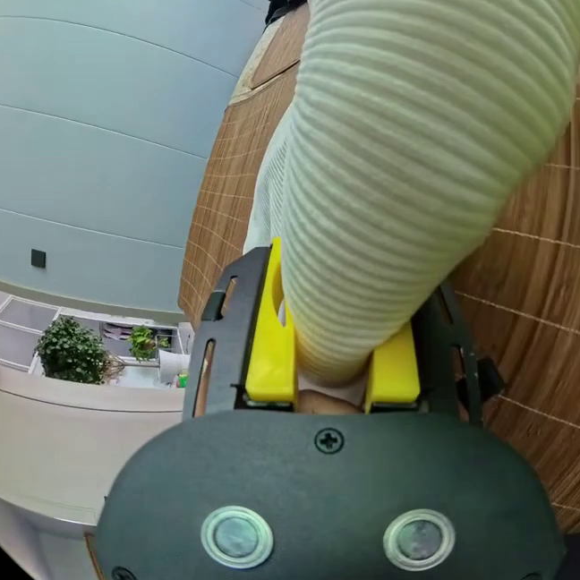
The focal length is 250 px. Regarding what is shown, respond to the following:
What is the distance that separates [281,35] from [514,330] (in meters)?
1.448

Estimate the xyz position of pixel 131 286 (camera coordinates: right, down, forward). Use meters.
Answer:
(-1.514, 0.023, 2.196)

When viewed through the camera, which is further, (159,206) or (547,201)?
(159,206)

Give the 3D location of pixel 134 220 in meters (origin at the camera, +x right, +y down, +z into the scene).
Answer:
(-1.398, -0.547, 1.989)

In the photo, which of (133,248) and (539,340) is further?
(133,248)

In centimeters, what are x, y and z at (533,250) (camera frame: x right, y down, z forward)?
(27.5, -3.3, 19.9)

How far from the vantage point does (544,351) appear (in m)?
0.188

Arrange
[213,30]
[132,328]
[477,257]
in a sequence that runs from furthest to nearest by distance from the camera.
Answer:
[132,328] > [213,30] > [477,257]

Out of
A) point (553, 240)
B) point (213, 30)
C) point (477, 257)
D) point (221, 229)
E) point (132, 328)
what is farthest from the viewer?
point (132, 328)

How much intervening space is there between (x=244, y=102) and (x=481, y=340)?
1.303 meters

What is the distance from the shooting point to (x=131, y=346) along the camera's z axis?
4318 mm

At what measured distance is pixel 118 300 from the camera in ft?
7.191

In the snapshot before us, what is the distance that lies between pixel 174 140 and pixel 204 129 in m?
0.282

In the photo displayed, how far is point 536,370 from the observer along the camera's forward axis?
195 millimetres

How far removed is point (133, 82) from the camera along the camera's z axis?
1.454 meters

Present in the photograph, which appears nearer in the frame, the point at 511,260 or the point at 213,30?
the point at 511,260

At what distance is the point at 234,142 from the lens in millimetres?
1022

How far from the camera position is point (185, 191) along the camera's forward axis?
2.073m

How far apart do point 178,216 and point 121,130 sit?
929mm

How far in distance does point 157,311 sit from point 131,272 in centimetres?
46.7

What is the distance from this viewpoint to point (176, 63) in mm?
1510

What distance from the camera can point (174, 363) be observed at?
12.578ft

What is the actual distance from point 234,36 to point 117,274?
2.434 metres
